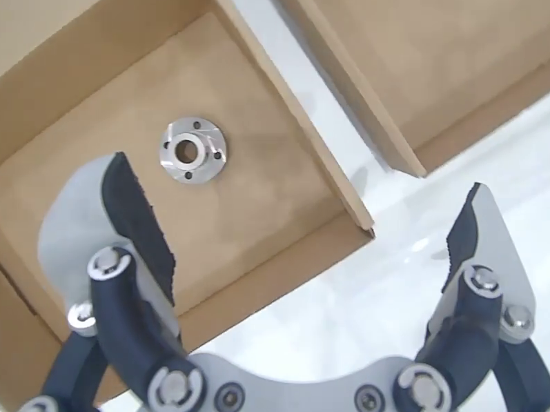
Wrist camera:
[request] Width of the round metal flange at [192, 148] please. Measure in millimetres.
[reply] Just about 55 mm.
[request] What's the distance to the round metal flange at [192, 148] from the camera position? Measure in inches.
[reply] Roughly 10.7 in.
